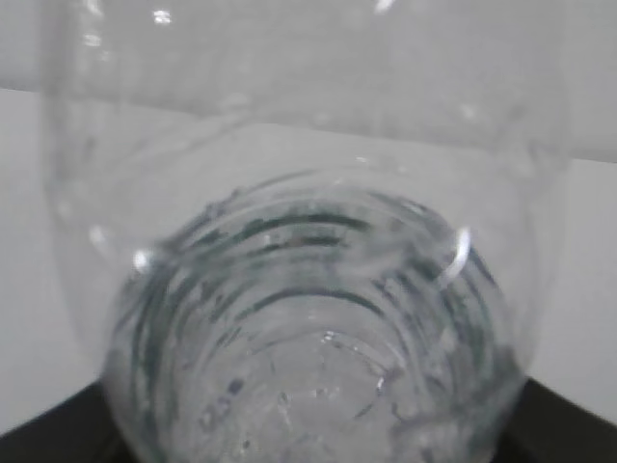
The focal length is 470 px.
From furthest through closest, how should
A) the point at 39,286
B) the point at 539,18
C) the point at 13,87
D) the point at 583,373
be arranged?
the point at 13,87 > the point at 539,18 > the point at 39,286 > the point at 583,373

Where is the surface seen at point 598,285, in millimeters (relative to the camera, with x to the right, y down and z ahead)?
(167, 42, 277)

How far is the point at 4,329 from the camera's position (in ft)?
0.830

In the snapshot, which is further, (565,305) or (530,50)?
(530,50)

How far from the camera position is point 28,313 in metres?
0.263

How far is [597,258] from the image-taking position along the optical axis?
11.65 inches

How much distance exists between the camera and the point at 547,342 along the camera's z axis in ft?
0.801

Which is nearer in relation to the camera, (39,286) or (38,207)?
(39,286)

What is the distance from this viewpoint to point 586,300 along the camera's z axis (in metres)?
0.268

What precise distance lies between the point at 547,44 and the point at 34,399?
388 millimetres

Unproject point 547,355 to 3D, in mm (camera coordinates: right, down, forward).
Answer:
(118, 71, 238)

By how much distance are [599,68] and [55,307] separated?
15.55 inches

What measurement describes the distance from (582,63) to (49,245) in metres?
0.392

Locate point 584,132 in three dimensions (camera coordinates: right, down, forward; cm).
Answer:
(21.9, -6.5, 38.1)

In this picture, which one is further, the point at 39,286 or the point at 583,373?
the point at 39,286

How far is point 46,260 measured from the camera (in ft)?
0.975

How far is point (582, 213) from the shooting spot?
33.3cm

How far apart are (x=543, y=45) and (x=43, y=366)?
14.92 inches

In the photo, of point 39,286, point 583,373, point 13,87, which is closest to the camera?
point 583,373

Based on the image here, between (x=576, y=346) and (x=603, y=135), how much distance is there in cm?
21.3

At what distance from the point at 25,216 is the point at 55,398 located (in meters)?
0.164

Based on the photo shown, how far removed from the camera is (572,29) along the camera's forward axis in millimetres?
336

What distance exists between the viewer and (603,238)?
31.0cm
